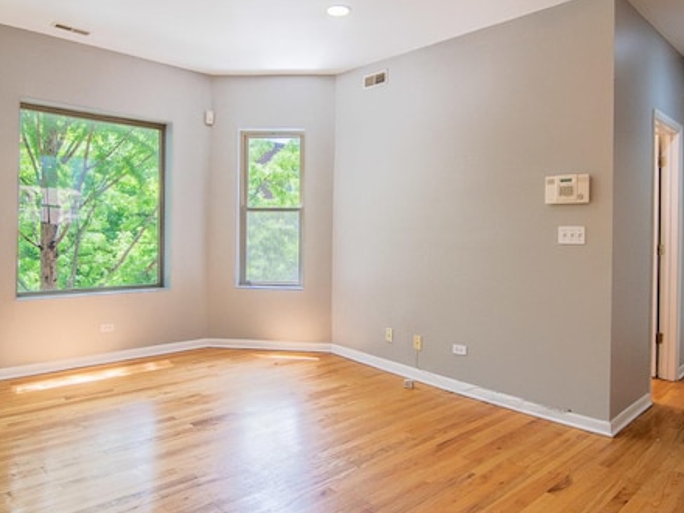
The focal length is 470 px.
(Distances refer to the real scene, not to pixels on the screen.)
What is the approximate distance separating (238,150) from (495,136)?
256cm

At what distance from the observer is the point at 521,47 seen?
3.38 meters

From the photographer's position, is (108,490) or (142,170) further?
(142,170)

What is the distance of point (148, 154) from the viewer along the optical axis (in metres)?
4.52

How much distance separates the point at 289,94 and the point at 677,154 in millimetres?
3546

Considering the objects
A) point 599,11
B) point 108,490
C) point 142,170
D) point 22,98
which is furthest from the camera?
point 142,170

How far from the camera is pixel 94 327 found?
4120mm

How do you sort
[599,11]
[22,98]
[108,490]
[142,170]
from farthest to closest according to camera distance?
[142,170] > [22,98] > [599,11] > [108,490]

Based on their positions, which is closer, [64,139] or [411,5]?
[411,5]

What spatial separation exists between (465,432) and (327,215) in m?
2.50

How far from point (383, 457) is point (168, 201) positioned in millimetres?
3206

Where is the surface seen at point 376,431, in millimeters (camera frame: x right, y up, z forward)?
(208, -1098, 3053)

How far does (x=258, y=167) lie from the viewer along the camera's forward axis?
488cm

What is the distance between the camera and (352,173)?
4642mm

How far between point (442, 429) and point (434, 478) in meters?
0.64

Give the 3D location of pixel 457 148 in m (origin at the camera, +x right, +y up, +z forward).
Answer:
(0.92, 0.88, 3.79)

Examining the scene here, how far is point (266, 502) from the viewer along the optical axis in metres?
2.22

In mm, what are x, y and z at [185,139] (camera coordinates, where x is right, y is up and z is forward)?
(-1610, 1207, 4590)

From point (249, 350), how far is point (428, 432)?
2301 millimetres

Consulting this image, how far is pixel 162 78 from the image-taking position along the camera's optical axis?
4358mm

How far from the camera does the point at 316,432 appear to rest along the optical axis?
298 cm

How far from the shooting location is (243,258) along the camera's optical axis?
16.2 feet
